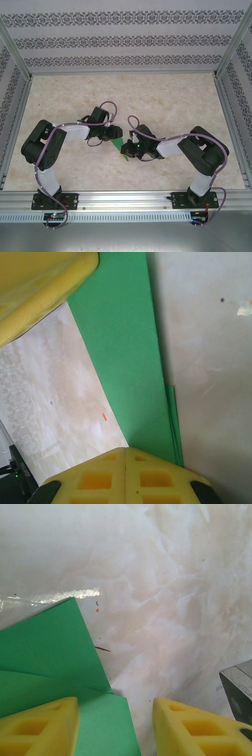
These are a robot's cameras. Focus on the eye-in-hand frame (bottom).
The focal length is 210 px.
Operator: Estimate the left/right move needed to align the gripper with the paper seen at (39, 656). In centimeters, please. Number only. Positive means left.
Robot: 3
Operator: The paper seen at (39, 656): how far above or below the gripper axis, as the wrist camera sees it? In centimeters, please. Number only. Positive means up.
Robot: 3
Operator: Estimate the camera's range to the paper seen at (39, 656). In centimeters, please. Number only.
Robot: 8
